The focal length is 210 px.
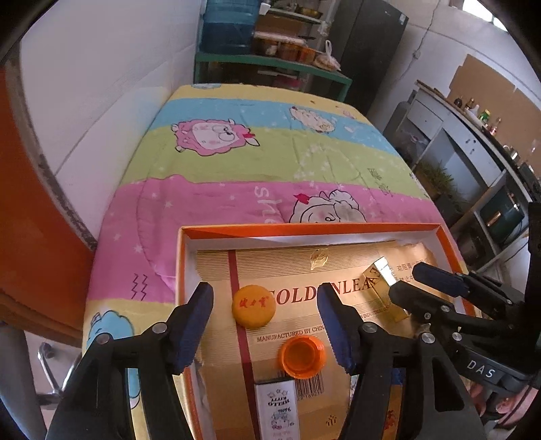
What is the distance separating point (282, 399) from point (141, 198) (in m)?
0.207

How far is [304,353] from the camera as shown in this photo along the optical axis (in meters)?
0.120

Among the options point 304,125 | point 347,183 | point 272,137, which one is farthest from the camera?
point 304,125

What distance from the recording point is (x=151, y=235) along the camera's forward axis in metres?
0.160

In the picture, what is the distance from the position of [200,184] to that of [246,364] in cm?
16.9

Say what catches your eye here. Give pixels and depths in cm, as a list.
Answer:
- yellow cap (254,306): 13.1 cm

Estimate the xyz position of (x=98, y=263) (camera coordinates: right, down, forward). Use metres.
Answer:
(-0.145, 0.027, 0.135)

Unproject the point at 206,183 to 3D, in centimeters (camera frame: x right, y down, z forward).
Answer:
(-6.2, -5.0, 20.4)

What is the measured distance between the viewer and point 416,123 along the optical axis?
1034 mm

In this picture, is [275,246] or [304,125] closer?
[275,246]

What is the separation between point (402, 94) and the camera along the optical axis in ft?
4.732

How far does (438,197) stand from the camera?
3.218 feet

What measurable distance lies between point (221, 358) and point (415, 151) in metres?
1.690

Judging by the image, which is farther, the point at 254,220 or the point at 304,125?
the point at 304,125

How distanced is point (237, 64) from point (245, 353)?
184.5cm

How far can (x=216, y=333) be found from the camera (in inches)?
4.94

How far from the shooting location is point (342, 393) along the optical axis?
0.111 m

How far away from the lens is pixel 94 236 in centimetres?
14.5
